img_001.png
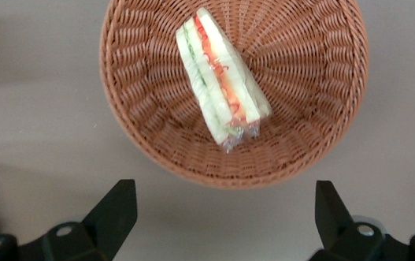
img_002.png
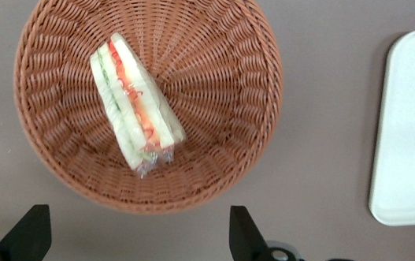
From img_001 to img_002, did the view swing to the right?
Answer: Yes
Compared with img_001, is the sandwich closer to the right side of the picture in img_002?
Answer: No
